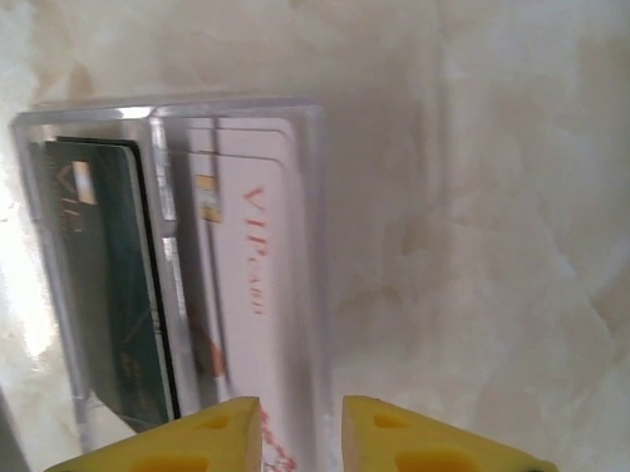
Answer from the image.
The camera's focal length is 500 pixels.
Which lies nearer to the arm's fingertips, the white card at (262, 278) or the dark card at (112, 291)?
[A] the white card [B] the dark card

A

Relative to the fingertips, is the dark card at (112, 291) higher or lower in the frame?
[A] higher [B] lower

A

